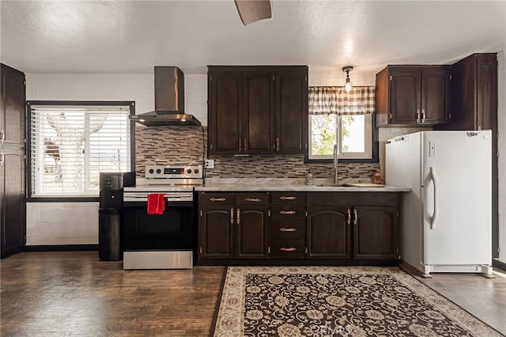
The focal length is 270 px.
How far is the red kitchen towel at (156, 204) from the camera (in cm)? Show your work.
Edge pixels: (156, 193), (156, 214)
Actual size: about 23.4 cm
Size in pixels = 214 - 193 = 21 px
Distance = focal length * actual size / size in pixels = 270 * 23.4 / 21 = 300.9 cm
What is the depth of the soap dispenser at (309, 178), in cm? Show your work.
Edge pixels: (309, 169), (309, 185)
Actual size: about 21.6 cm
Size in pixels = 185 - 169 = 16 px
Distance = focal length * actual size / size in pixels = 270 * 21.6 / 16 = 364.5 cm
